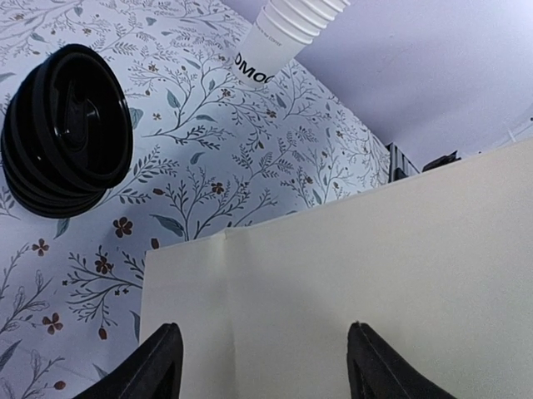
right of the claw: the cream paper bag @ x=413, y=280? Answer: yes
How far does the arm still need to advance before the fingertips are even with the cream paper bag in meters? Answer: 0.012m
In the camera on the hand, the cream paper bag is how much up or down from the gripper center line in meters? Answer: 0.015m up
